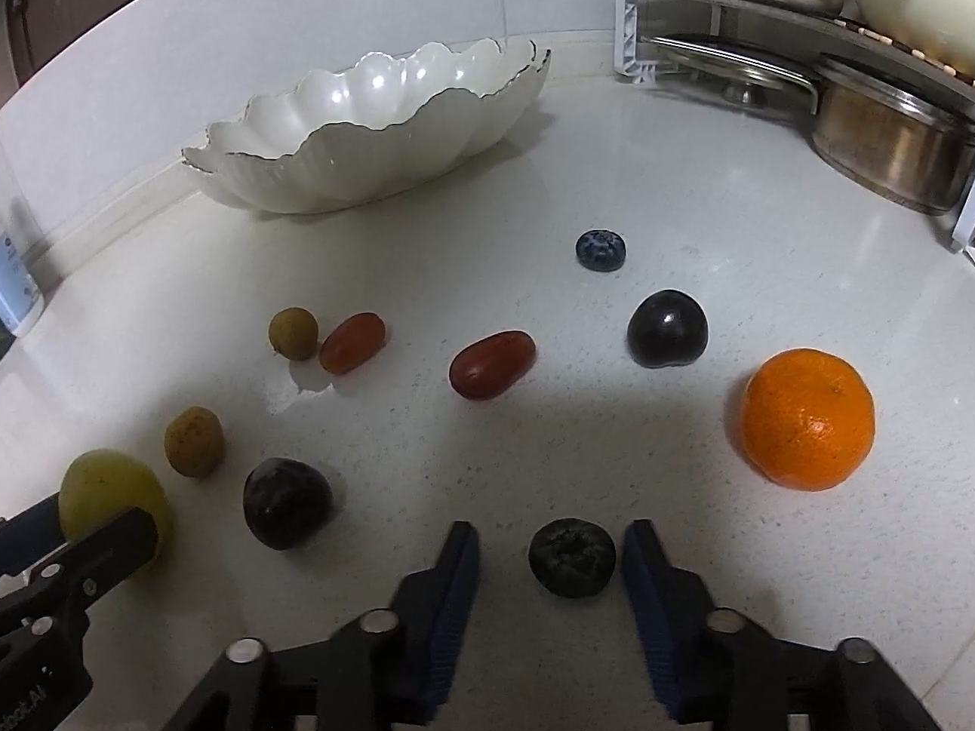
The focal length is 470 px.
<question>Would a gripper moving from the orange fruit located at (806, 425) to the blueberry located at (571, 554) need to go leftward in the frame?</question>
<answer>yes</answer>
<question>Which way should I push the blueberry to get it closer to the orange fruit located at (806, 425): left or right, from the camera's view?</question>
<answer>right</answer>
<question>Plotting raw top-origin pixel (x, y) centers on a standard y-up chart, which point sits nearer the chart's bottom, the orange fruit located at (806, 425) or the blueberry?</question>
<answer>the orange fruit</answer>
